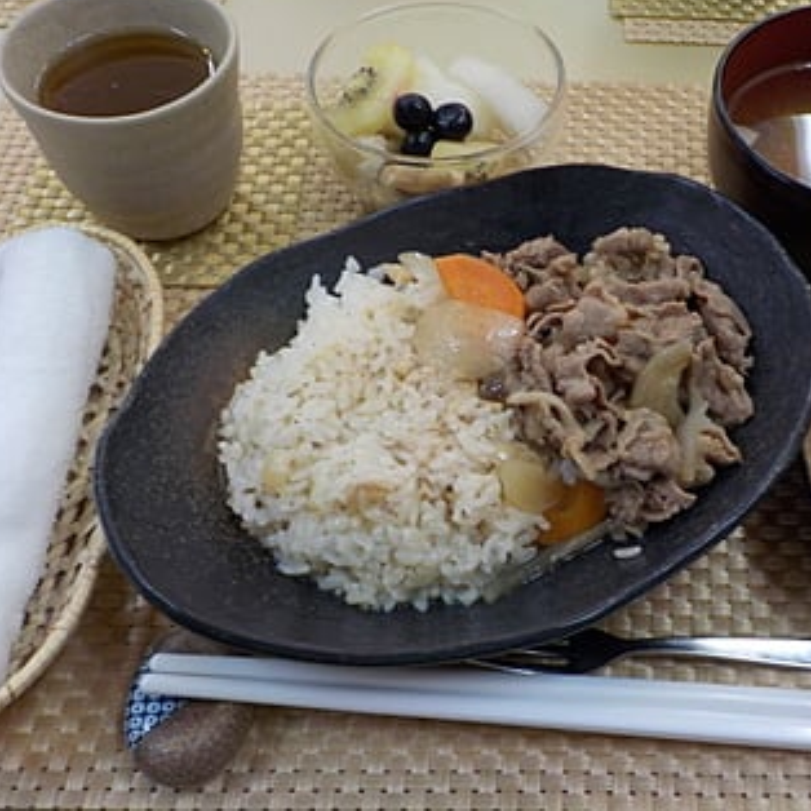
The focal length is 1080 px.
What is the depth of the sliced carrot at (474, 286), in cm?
33.6
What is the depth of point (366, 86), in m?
0.410
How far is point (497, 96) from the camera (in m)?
0.420
